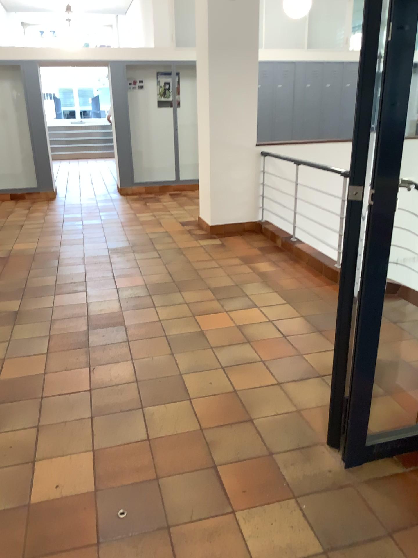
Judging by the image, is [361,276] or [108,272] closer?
[361,276]

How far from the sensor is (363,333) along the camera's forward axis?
1795 mm

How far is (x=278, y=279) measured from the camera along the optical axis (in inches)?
162

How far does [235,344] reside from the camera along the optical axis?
9.88 ft

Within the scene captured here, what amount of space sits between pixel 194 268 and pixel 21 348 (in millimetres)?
1861

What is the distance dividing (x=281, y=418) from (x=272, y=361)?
1.78 ft

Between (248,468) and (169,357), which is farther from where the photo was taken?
(169,357)

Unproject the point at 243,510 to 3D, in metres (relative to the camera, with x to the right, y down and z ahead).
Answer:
(0.14, 0.91, 1.76)

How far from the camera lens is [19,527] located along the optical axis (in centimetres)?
171

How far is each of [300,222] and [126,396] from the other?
2.77 m

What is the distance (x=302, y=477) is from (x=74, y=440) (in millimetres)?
1050

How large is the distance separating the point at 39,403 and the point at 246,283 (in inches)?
82.3

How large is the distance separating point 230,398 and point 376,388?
31.8 inches

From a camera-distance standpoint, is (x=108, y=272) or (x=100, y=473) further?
(x=108, y=272)

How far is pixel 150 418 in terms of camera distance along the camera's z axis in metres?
2.30

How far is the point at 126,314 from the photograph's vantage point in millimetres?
3488

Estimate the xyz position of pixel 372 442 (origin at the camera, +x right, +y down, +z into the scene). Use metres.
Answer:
(0.72, 0.74, 2.02)

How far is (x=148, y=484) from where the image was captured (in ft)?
6.22

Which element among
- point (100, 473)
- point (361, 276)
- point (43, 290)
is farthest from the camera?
point (43, 290)

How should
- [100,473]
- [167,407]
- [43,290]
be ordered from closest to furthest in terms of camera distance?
1. [100,473]
2. [167,407]
3. [43,290]

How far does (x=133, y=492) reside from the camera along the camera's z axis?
1.86m

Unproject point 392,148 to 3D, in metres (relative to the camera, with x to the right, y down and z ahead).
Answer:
(0.61, -0.41, 1.52)

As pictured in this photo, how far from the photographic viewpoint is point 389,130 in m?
1.51
